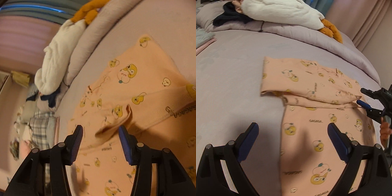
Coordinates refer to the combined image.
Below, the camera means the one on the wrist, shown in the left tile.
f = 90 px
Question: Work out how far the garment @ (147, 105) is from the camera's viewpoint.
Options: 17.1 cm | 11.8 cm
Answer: 11.8 cm

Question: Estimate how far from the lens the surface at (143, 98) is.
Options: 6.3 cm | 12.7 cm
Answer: 12.7 cm

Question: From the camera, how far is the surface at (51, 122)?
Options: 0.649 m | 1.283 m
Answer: 0.649 m

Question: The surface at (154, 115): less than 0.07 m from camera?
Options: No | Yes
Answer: No

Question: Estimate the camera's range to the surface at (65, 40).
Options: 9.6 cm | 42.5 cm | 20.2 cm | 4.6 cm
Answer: 42.5 cm

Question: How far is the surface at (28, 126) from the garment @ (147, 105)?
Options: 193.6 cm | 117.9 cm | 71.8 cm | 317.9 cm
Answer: 117.9 cm

